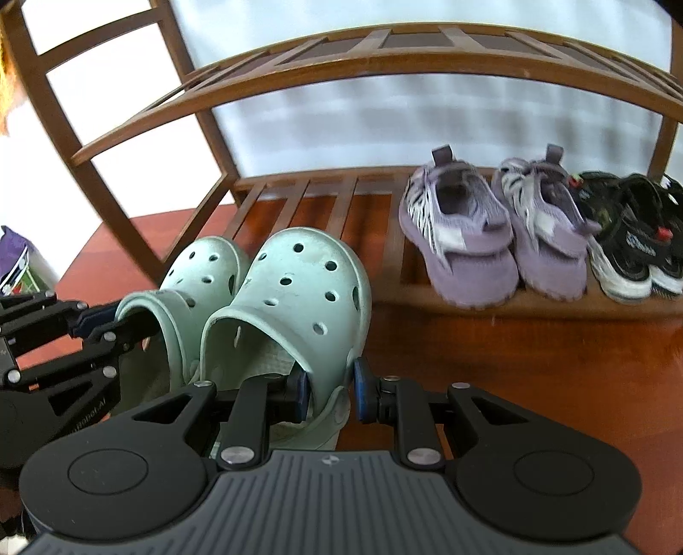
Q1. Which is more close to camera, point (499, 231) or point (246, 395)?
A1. The nearer one is point (246, 395).

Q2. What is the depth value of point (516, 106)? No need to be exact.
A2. It's roughly 299 mm from the lens.

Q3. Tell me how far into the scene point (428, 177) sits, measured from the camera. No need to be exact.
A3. Looks like 254 mm.

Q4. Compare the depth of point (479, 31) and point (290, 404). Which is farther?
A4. Point (479, 31), I'd say.

